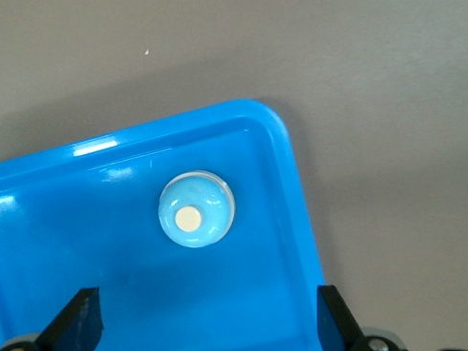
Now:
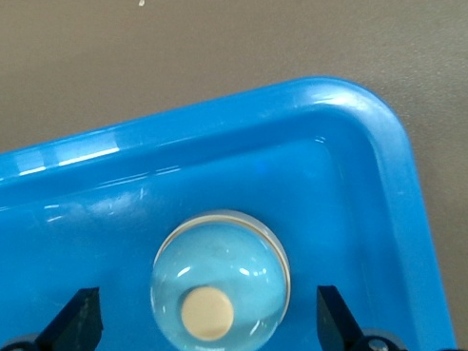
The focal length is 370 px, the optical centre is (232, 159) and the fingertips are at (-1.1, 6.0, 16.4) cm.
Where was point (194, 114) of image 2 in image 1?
[176, 120]
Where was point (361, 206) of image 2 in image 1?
[269, 166]
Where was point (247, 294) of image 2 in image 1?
[209, 211]
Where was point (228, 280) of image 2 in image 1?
[199, 204]
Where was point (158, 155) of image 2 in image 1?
[159, 141]
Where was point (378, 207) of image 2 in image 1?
[274, 165]
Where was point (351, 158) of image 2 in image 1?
[262, 140]
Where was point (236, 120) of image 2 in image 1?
[199, 122]
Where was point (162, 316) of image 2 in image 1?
[165, 221]
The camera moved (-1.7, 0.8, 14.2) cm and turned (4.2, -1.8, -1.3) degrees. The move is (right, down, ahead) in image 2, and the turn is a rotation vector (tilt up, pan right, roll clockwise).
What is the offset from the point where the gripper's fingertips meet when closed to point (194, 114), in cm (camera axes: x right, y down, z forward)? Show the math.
In image 1: (176, 120)
Lens distortion: small
Without the rotation = (176, 120) rotated by (-4.2, 1.8, 1.3) degrees = (189, 146)
Disparity in y = 146 - 114 = 32 px
Pixels from centre = 146 - 159 = -13 px
Depth = (focal length × move down - pixels from centre × move ahead) / disparity = (370 × 0.8 - (-13) × 14.2) / 32 = (296 - (-184.6)) / 32 = 480.6 / 32 = 15.0 cm
Right of the camera = (x - centre x) × depth / focal length = (194 - 232) × 15.0 / 370 = -1.5 cm
Down from the camera = (y - centre y) × depth / focal length = (114 - 159) × 15.0 / 370 = -1.8 cm
From the fingertips = (right, down, depth) - fingertips = (-1.5, -1.8, 15.0) - (-1.1, 6.0, 16.4) = (-0.4, -7.8, -1.4) cm
Would closing now pinch that exact spot? no
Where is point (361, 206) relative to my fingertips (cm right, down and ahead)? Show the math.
In image 1: (269, 166)
Lens distortion: small
Without the rotation = (269, 166) rotated by (-4.2, 1.8, 1.3) degrees = (280, 194)
Disparity in x = 280 - 361 = -81 px
Pixels from centre = 280 - 232 = 48 px
Depth = (focal length × move right - pixels from centre × move ahead) / disparity = (370 × (-1.7) - 48 × 14.2) / (-81) = (-629 - 681.6) / (-81) = -1310.6 / (-81) = 16.2 cm
Right of the camera = (x - centre x) × depth / focal length = (361 - 232) × 16.2 / 370 = 5.6 cm
Down from the camera = (y - centre y) × depth / focal length = (206 - 159) × 16.2 / 370 = 2.1 cm
From the fingertips = (right, down, depth) - fingertips = (5.6, 2.1, 16.2) - (-1.1, 6.0, 16.4) = (6.7, -3.9, -0.2) cm
Would closing now pinch that exact spot? no
